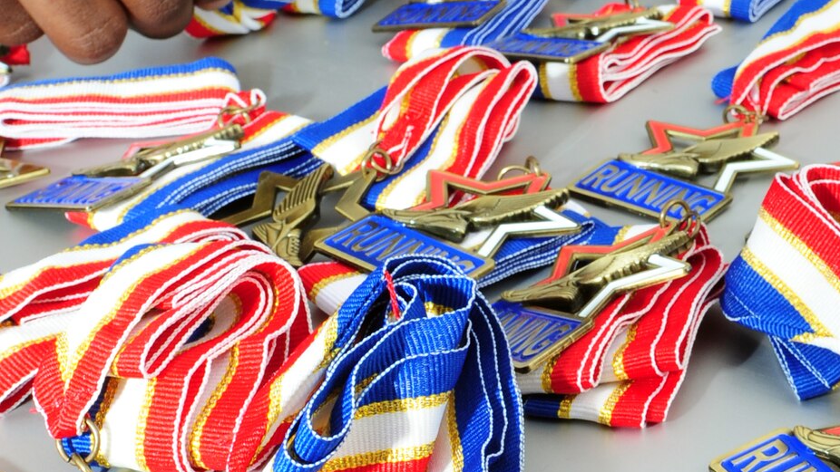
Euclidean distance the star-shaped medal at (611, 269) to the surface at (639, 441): 40 mm
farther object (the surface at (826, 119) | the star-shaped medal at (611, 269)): The surface at (826, 119)
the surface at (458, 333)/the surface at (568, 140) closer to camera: The surface at (458, 333)
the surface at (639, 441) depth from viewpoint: 369 mm
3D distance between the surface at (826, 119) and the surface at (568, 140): 64 mm
